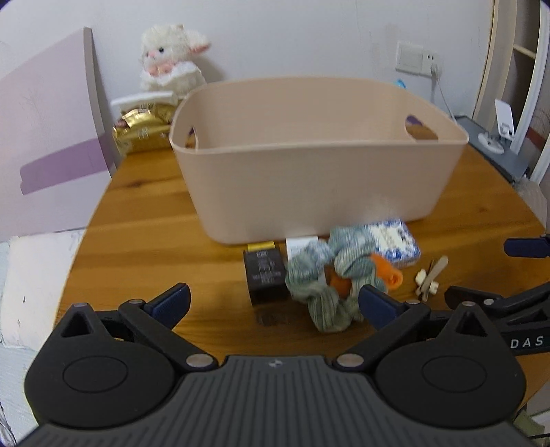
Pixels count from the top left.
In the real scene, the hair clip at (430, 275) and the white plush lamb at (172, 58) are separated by 542 millimeters, point to point.
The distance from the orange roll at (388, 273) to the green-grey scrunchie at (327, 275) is 52 millimeters.
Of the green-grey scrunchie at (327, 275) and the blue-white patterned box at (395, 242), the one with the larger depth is the blue-white patterned box.
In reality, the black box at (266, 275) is 31 millimeters wide.
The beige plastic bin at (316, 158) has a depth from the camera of 174 millimeters.
